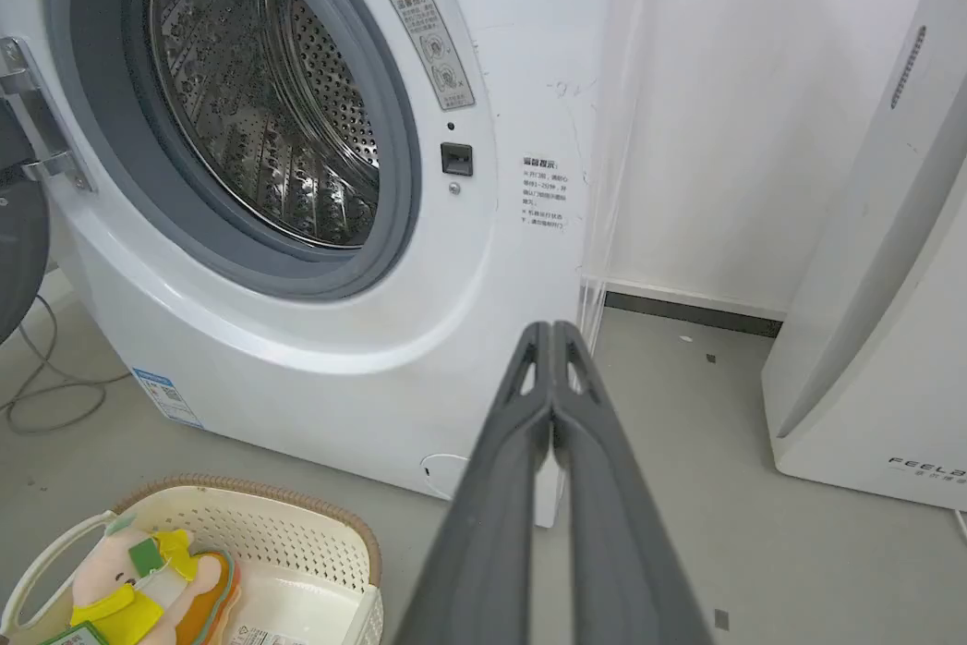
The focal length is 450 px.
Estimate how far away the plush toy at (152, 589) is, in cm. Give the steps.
Real size ≈ 14.0 cm
Endpoints: (79, 569), (228, 610)
Size in pixels = √((228 − 79)² + (610 − 569)²) = 155 px
Depth = focal length × real size ÷ size in pixels = 450 × 14.0 ÷ 155 = 40.6 cm
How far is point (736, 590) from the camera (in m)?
0.55
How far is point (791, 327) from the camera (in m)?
0.69
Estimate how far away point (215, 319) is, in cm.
50.7
